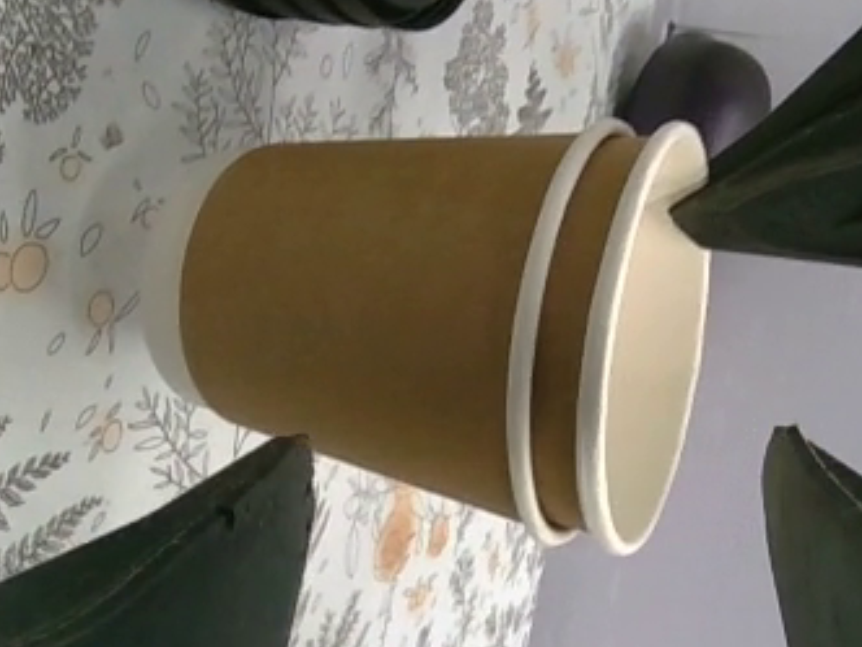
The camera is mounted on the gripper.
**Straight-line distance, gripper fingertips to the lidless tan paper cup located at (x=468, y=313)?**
I'd put it at 43 mm.

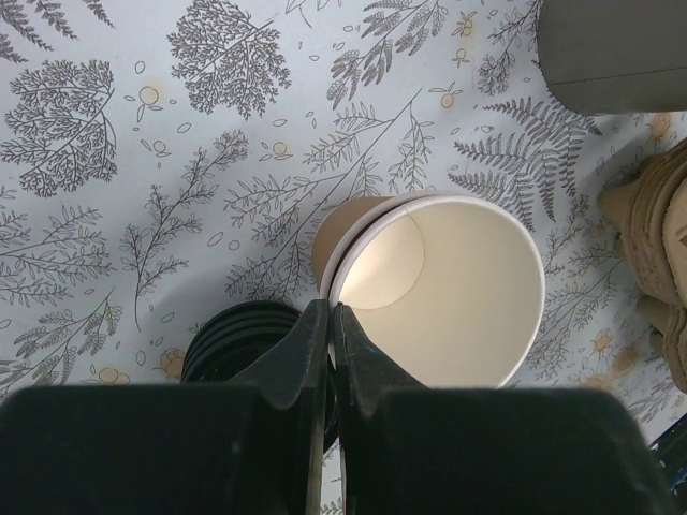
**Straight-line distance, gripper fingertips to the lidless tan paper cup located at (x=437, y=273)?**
I'd put it at 84 mm.

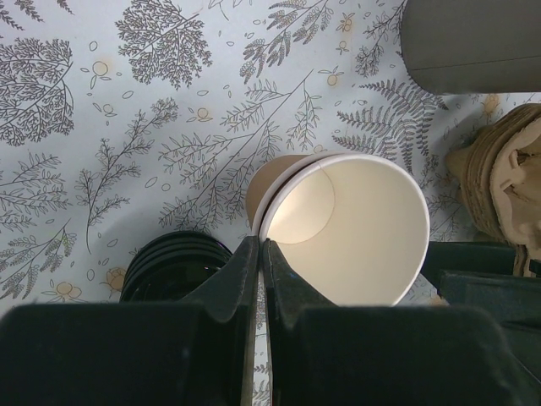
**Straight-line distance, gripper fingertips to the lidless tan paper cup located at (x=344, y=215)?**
I'd put it at 77 mm.

